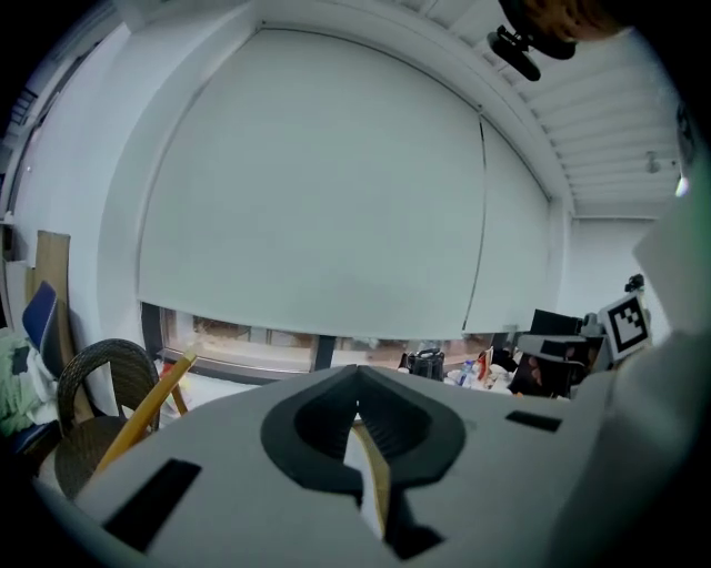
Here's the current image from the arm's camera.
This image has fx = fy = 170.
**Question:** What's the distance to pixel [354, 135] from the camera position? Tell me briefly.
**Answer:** Pixel [354, 135] appears at a camera distance of 0.612 m.

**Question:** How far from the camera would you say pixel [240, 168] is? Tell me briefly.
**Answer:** Relative to the camera, pixel [240, 168] sits at a depth of 0.500 m.

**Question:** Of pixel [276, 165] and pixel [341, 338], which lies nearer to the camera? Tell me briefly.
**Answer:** Measured from the camera, the closer of pixel [276, 165] and pixel [341, 338] is pixel [276, 165].

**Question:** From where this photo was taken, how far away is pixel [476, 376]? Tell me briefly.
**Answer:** Pixel [476, 376] has a depth from the camera of 0.946 m.

